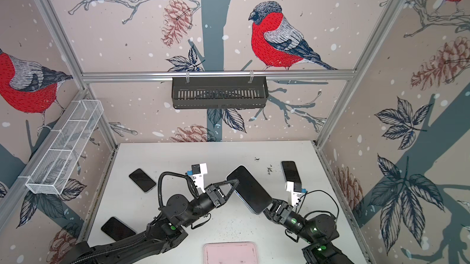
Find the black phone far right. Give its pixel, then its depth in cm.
(291, 173), 111.1 cm
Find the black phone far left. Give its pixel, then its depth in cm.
(141, 178), 109.4 cm
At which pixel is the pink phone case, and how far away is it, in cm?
(224, 255), 81.8 cm
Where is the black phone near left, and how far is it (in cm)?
(116, 226), 93.0 cm
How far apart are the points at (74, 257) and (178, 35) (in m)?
0.845
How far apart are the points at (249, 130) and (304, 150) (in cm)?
33.2
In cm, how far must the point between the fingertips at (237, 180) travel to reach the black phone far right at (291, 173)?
57.2
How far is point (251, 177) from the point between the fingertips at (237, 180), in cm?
4.6
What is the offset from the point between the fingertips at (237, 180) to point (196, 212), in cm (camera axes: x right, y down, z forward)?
-12.2, 9.1, -3.4
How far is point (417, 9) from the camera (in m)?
0.691
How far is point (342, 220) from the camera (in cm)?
94.3
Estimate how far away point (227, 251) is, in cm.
82.9
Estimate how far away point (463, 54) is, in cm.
55.3
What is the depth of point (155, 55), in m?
0.929
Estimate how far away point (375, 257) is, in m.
0.876
